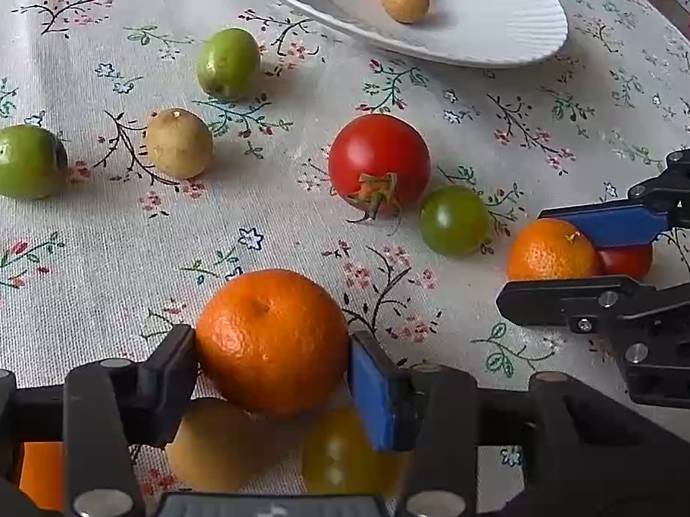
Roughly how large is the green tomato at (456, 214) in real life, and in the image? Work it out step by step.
Actual span ~ 2.7 cm
Endpoints: (456, 185), (456, 256)
Apparent span = 256 - 185 = 71 px
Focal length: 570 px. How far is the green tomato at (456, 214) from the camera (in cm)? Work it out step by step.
Depth = focal length * actual span / apparent span = 570 * 2.7 / 71 = 21.7 cm
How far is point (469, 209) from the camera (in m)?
0.200
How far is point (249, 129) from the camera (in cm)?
23.6
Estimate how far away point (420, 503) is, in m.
0.060
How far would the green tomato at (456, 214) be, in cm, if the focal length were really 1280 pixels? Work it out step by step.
Depth = focal length * actual span / apparent span = 1280 * 2.7 / 71 = 48.7 cm
